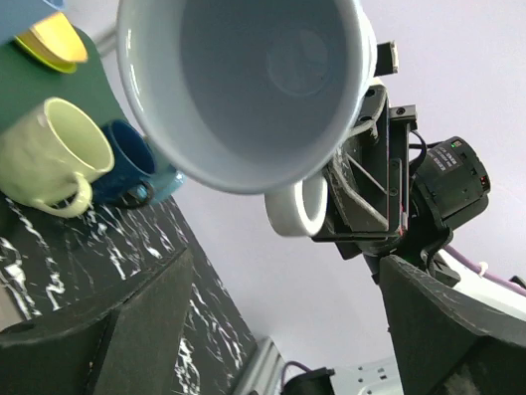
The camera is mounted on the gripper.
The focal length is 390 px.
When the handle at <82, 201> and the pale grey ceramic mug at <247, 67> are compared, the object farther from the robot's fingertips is the handle.
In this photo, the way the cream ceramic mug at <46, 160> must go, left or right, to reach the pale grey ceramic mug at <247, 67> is right.
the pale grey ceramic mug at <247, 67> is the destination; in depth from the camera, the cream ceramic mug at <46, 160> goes closer
